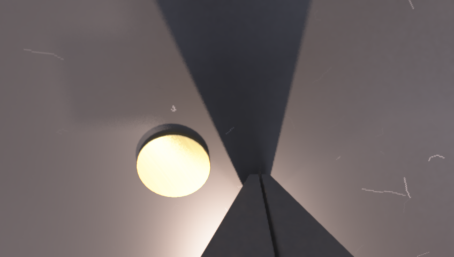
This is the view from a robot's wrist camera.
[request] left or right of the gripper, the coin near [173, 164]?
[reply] Left, as far as I can tell.
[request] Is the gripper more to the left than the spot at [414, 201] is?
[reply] Yes.
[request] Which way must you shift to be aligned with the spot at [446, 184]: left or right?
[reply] Hmm, right.
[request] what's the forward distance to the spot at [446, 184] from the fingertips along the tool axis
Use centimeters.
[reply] About 0.5 centimeters along the axis.
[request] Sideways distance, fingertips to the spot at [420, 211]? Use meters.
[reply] Approximately 0.054 meters to the right.
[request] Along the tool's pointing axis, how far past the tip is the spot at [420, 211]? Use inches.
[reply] 0.2 inches in the pointing direction.
